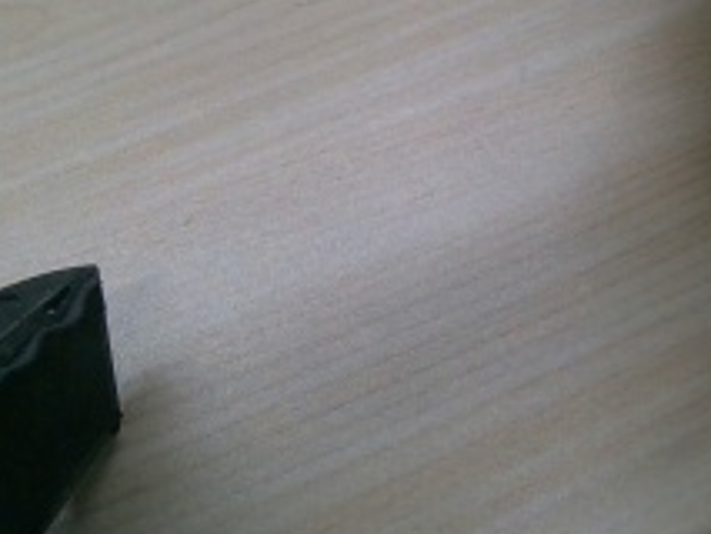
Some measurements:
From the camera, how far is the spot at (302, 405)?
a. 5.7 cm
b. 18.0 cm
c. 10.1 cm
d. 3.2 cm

c

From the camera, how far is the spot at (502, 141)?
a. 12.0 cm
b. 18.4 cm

a

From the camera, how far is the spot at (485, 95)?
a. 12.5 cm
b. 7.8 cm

a

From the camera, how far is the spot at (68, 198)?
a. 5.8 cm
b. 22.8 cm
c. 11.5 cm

c

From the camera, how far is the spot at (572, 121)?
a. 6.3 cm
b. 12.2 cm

b

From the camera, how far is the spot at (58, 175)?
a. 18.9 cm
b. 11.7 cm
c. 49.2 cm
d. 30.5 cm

b

